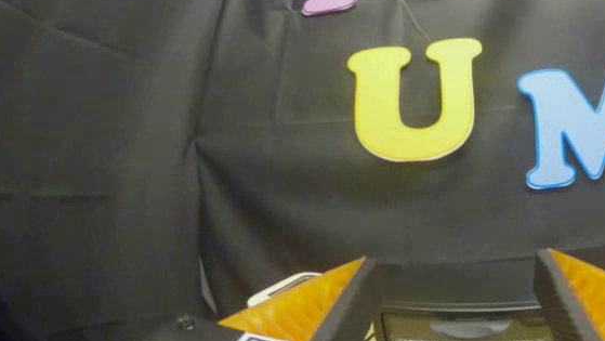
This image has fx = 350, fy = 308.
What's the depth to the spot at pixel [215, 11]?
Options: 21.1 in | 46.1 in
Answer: 46.1 in
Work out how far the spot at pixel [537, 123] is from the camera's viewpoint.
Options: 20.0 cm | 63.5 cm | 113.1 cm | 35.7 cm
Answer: 63.5 cm
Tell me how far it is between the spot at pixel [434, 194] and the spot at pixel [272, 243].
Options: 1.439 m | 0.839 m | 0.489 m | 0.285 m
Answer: 0.489 m
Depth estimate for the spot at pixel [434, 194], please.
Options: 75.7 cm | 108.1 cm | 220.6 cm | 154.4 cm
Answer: 75.7 cm
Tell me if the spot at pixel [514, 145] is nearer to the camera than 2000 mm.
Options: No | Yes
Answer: Yes
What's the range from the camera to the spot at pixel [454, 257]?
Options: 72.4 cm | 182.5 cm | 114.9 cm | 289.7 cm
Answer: 72.4 cm
